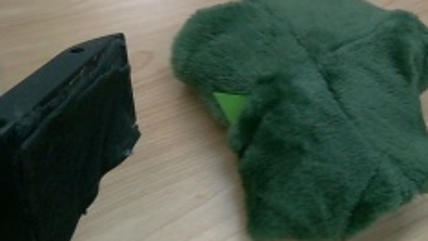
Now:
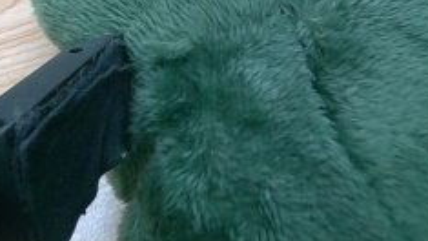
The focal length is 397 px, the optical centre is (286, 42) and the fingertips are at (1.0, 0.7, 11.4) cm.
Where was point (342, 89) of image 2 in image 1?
[339, 89]
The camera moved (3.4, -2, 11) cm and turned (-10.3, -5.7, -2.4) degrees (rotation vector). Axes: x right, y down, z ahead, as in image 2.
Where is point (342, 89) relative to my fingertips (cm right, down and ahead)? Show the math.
In image 1: (339, 89)
Lens distortion: small
Without the rotation = (339, 89) rotated by (10.3, 5.7, 2.4) degrees = (379, 21)
Shift in y = 21 - 89 = -68 px
Pixels from centre = 21 - 42 = -21 px
Depth = (focal length * move down - pixels from centre * move ahead) / shift = (397 * (-2) - (-21) * 11) / (-68) = (-794 - (-231)) / (-68) = -563 / (-68) = 8.3 cm
Right of the camera = (x - centre x) * depth / focal length = (342 - 286) * 8.3 / 397 = 1.2 cm
Down from the camera = (y - centre y) * depth / focal length = (89 - 42) * 8.3 / 397 = 1.0 cm
Offset = (right, down, depth) - fingertips = (1.2, 1.0, 8.3) - (1.0, 0.7, 11.4) = (0.2, 0.3, -3.1) cm
Would closing now pinch that exact spot? maybe
